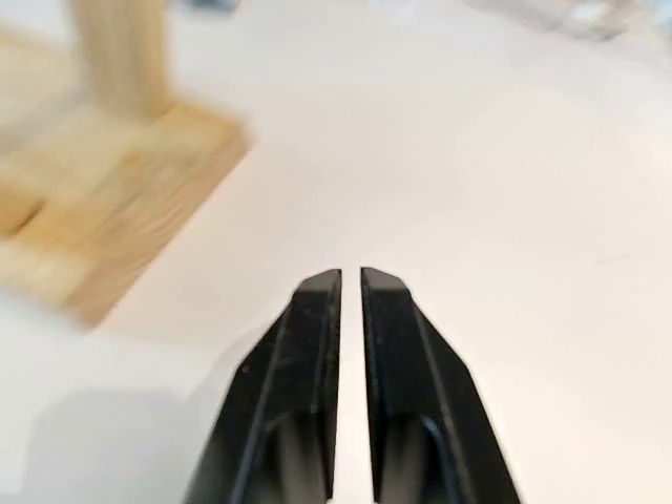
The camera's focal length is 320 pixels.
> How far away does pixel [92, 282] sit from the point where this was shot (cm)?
Approximately 12.5 centimetres
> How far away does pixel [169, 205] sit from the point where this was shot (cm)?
Approximately 15.1 centimetres
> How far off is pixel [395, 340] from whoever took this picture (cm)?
Approximately 6.5 centimetres
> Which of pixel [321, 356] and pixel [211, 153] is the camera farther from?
Pixel [211, 153]
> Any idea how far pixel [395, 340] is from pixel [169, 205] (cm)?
Approximately 13.4 centimetres
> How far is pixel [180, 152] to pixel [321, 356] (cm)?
Approximately 15.0 centimetres
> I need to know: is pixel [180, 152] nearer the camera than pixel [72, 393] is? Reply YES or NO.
NO
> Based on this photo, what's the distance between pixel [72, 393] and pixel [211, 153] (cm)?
Approximately 12.1 centimetres
